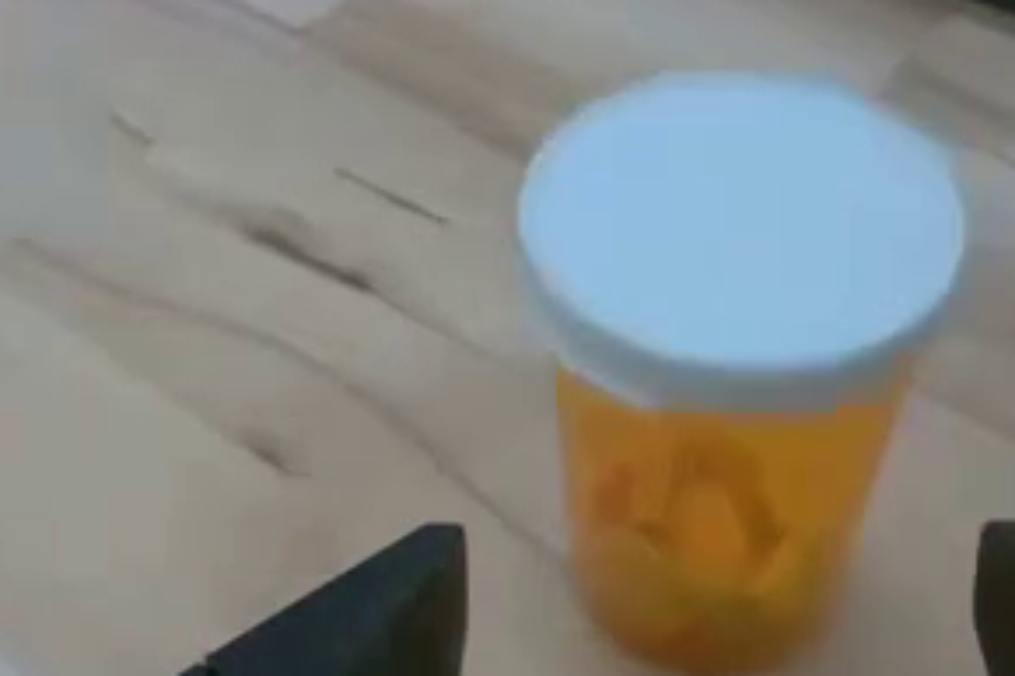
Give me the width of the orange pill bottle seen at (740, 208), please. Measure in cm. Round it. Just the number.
4
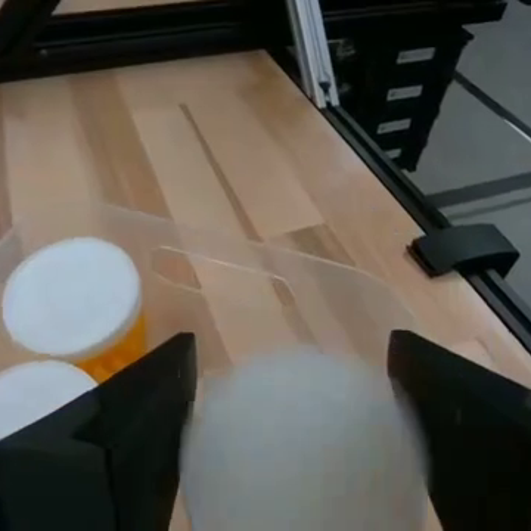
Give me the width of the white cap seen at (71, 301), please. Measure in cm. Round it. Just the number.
4
